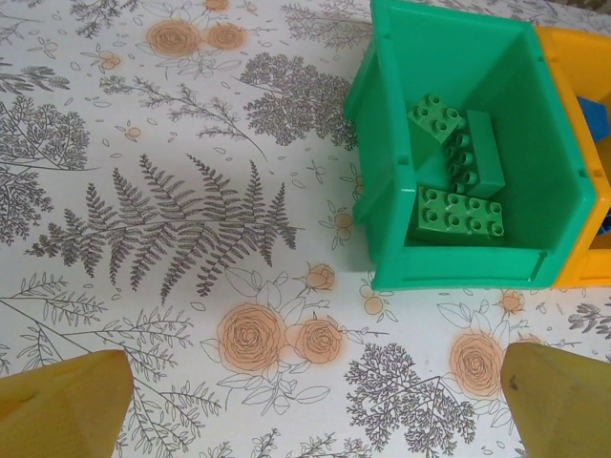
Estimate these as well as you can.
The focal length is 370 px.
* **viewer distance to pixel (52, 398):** 6.9 cm
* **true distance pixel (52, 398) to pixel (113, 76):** 26.4 cm
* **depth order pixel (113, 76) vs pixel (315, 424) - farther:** pixel (113, 76)
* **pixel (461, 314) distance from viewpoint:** 25.2 cm
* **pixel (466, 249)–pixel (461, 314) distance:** 5.8 cm
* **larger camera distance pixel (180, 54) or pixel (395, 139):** pixel (180, 54)
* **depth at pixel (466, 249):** 21.9 cm
